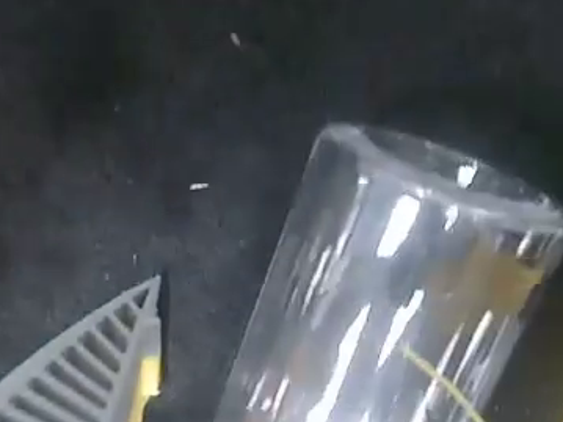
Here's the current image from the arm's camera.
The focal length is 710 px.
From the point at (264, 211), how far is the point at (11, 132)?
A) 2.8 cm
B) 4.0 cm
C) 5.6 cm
C
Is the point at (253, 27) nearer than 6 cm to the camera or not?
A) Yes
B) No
B
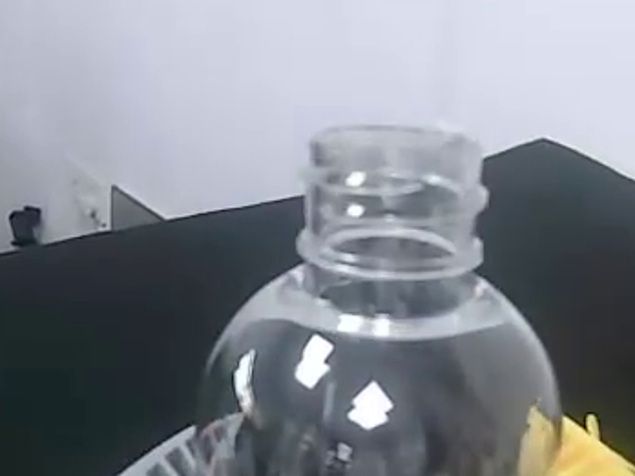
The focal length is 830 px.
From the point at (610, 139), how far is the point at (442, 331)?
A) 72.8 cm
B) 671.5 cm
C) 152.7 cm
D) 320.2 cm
A
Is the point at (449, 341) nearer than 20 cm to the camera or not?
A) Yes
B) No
A
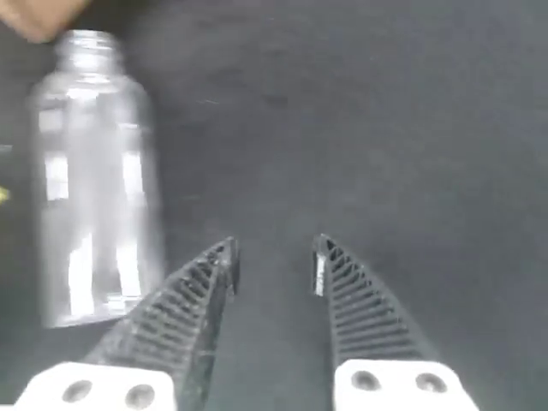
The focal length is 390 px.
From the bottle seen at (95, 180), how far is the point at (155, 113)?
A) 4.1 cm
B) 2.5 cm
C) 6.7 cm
A
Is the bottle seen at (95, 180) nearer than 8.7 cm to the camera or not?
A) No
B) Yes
A
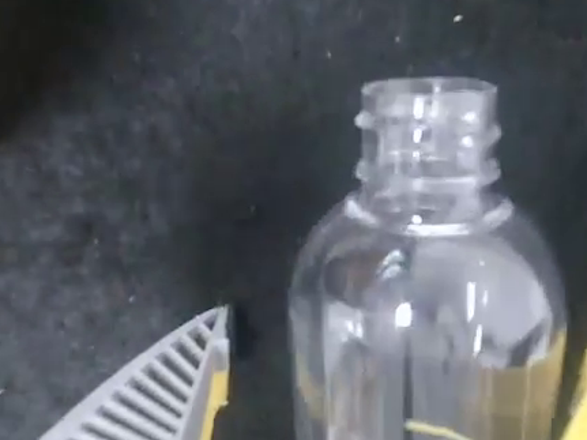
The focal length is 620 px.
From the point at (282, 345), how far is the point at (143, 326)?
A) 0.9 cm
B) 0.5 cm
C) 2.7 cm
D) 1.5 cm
C
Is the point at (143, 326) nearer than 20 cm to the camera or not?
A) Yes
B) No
A
